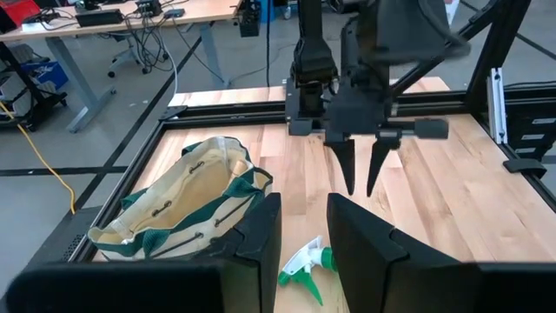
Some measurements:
[INFO] farther one between the spot at pixel 28,256 and the spot at pixel 294,243: The spot at pixel 28,256
[INFO] real distance the spot at pixel 523,30 to the spot at pixel 99,101: 446 cm
[INFO] the spot at pixel 99,101 distance from viewpoint: 257 cm
[INFO] the spot at pixel 334,244 camera range: 9 cm
[INFO] the spot at pixel 473,176 or the spot at pixel 523,30 nearer camera: The spot at pixel 473,176
[INFO] true distance the spot at pixel 51,135 to the spot at pixel 28,256: 124 cm
[INFO] the spot at pixel 51,135 camera distance: 230 cm
